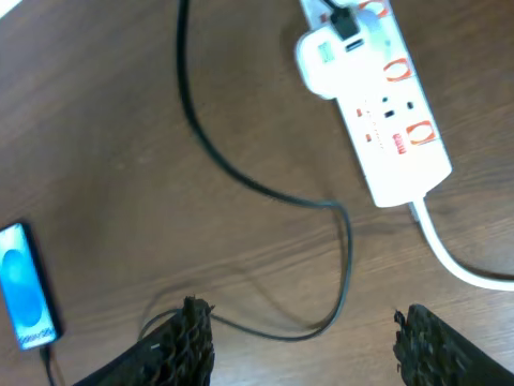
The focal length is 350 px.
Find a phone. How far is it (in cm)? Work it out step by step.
Pixel: (10, 242)
Edge pixels: (5, 229), (42, 344)
Size in pixels = sqrt((42 - 5)^2 + (344 - 229)^2) = 121 px
Physical size ≈ 15.6 cm
Depth = focal length * physical size / size in pixels = 350 * 15.6 / 121 = 45.1 cm
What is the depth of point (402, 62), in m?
0.280
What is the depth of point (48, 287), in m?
0.441
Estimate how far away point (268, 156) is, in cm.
34.4
